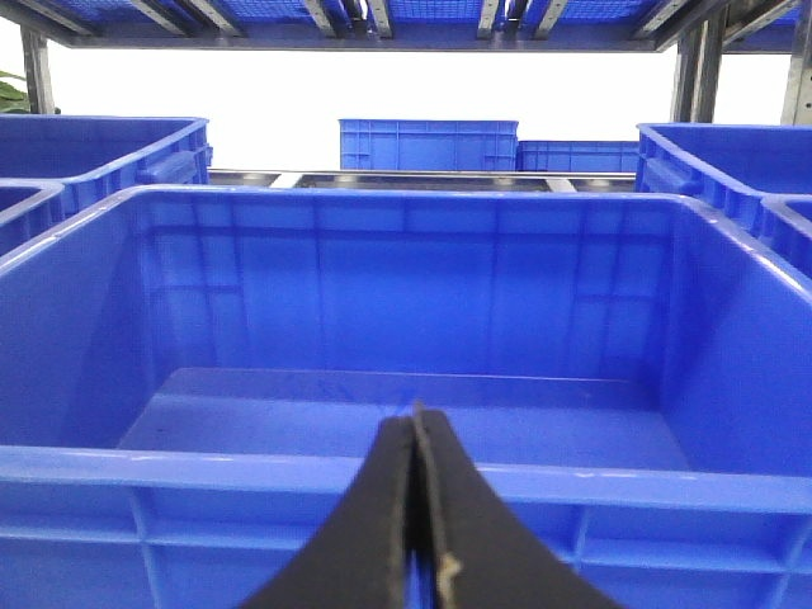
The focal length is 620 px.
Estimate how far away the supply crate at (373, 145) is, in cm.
148.6
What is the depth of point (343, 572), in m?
0.068
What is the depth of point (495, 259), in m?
0.484
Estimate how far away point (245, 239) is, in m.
0.488
